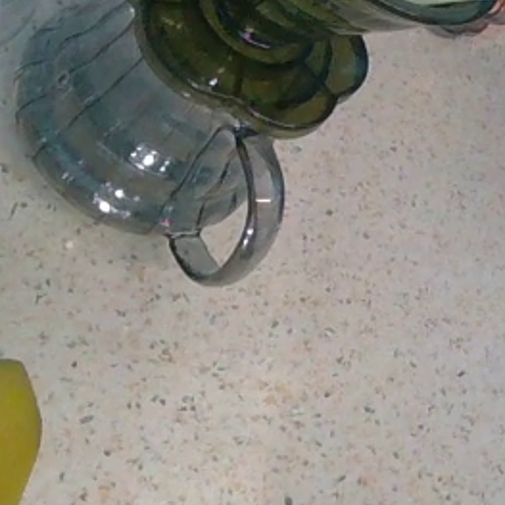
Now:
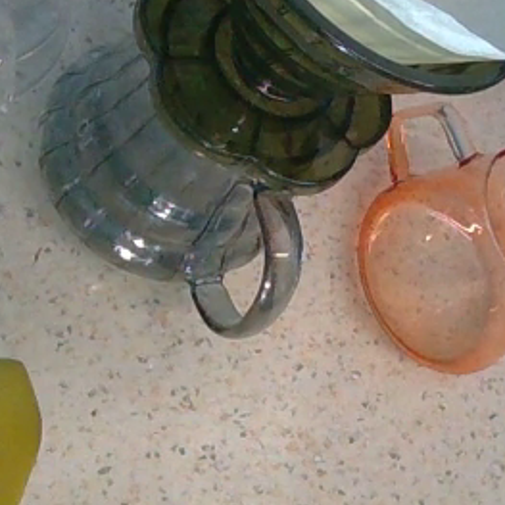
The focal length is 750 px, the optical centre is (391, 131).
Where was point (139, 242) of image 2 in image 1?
[119, 193]
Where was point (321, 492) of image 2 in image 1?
[299, 443]
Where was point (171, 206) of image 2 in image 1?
[153, 153]
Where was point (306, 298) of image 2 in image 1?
[280, 258]
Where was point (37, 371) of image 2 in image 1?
[17, 324]
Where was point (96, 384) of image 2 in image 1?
[76, 336]
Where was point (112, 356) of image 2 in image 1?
[91, 309]
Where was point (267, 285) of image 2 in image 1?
[250, 231]
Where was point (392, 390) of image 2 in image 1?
[365, 347]
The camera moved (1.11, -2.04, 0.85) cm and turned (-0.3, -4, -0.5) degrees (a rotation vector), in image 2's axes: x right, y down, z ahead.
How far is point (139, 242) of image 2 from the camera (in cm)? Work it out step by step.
Same point in image 1: (119, 193)
Lens distortion: small
Corrected for the turn = (119, 193) rotated by (0.3, 4, 0.5) degrees = (176, 186)
Disparity in y = 186 − 242 = -56 px
Pixels from centre = 186 − 131 = 55 px
Depth = (focal length × move down − pixels from centre × move ahead) / disparity = (750 × (-2.04) − 55 × 0.85) / (-56) = (-1530 − 46.75) / (-56) = -1576.75 / (-56) = 28.2 cm
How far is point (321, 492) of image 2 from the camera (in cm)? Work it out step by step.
Same point in image 1: (299, 443)
Lens distortion: small
Corrected for the turn = (299, 443) rotated by (0.3, 4, 0.5) degrees = (349, 436)
Disparity in y = 436 − 492 = -56 px
Pixels from centre = 436 − 131 = 305 px
Depth = (focal length × move down − pixels from centre × move ahead) / disparity = (750 × (-2.04) − 305 × 0.85) / (-56) = (-1530 − 259.25) / (-56) = -1789.25 / (-56) = 32.0 cm
